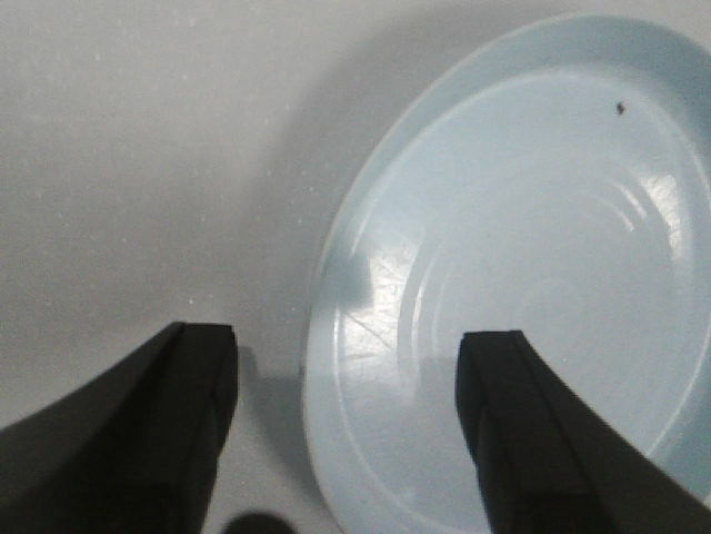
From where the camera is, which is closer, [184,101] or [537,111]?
[184,101]

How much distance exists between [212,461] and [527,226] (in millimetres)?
122

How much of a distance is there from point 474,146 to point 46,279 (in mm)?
119

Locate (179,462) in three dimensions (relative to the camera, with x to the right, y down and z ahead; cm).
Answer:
(-2.4, 3.0, 7.6)

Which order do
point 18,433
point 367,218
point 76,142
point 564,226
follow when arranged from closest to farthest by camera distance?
point 18,433, point 76,142, point 367,218, point 564,226

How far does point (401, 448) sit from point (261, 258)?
7.4 centimetres

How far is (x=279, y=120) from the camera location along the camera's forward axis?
14.2 centimetres

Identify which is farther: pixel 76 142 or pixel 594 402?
pixel 594 402

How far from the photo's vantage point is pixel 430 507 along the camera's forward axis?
17.4 cm

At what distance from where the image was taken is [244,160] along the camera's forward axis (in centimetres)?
14.0

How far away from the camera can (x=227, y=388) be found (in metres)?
0.10

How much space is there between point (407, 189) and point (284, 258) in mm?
40

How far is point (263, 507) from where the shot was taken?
15.8 cm

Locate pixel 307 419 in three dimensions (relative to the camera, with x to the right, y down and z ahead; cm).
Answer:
(-1.3, 4.7, 14.6)

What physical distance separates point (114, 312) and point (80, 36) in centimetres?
6.4

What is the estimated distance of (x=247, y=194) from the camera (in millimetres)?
142

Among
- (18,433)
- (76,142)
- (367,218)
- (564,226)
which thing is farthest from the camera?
(564,226)

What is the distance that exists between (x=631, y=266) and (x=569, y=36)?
84 millimetres

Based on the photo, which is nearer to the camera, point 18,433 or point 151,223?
point 18,433

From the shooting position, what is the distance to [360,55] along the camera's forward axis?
0.15m

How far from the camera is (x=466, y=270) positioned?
16.8cm

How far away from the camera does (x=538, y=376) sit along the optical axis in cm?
9.7

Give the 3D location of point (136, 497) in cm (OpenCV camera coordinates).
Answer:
(-2.9, 3.3, 7.1)
